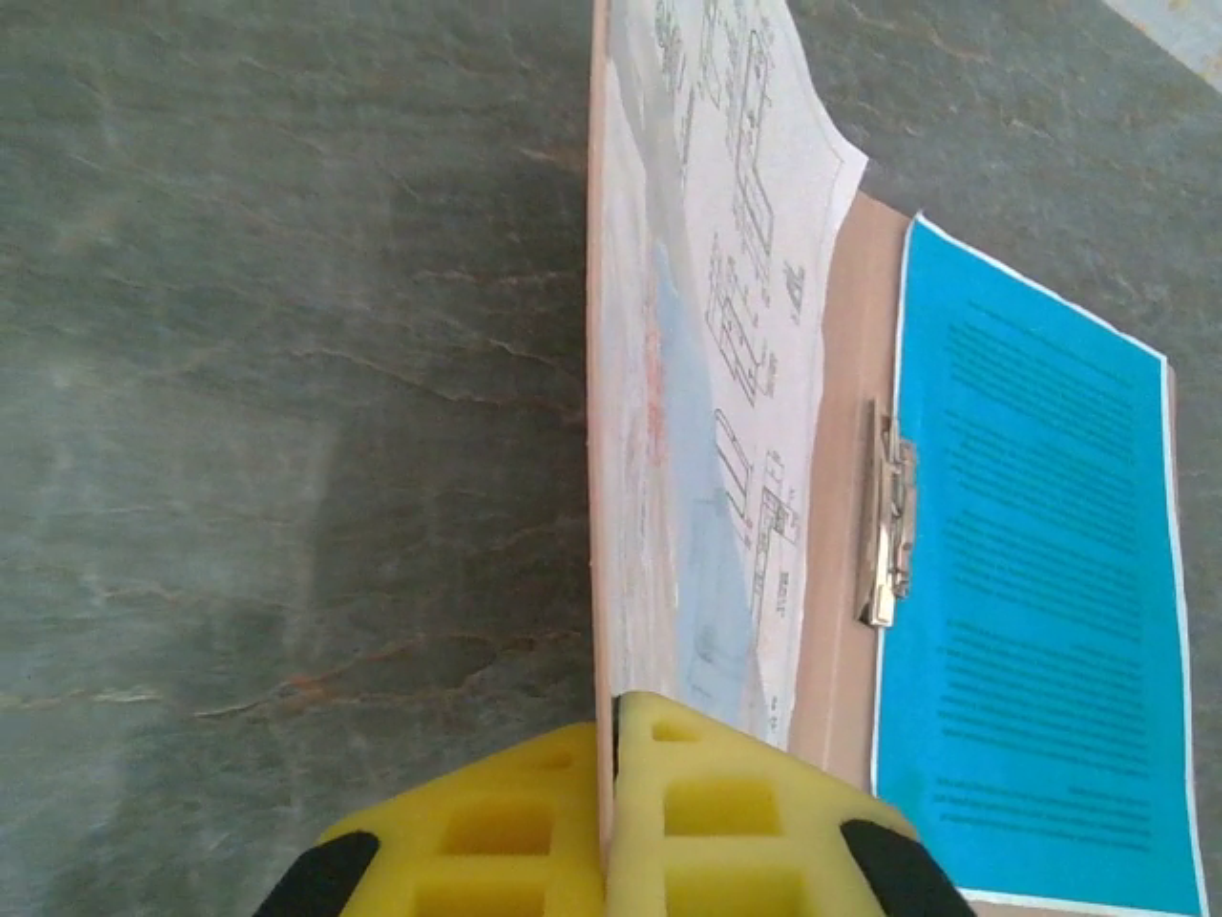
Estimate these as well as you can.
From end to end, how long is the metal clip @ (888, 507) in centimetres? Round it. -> Roughly 9 cm
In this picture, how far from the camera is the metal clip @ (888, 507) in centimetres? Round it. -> Roughly 32 cm
